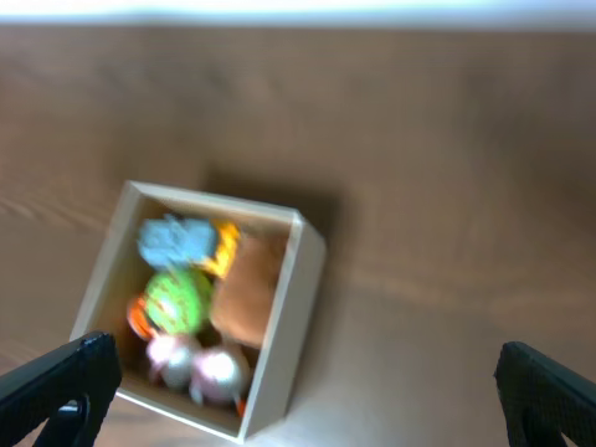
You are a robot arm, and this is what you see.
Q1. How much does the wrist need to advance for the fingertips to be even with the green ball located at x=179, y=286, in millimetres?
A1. Around 257 mm.

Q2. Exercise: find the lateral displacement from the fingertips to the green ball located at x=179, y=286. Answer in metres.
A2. Left 0.123 m.

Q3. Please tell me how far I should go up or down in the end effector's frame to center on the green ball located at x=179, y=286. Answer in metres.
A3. Down 0.148 m.

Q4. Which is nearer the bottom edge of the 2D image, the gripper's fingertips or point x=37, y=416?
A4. Point x=37, y=416.

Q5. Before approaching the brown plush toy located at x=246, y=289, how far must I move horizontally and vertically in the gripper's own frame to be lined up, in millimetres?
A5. Left 53 mm, down 133 mm.

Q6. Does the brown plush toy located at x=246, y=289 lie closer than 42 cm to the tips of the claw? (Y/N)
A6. Y.

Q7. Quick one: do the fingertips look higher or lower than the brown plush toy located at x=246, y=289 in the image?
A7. Lower.

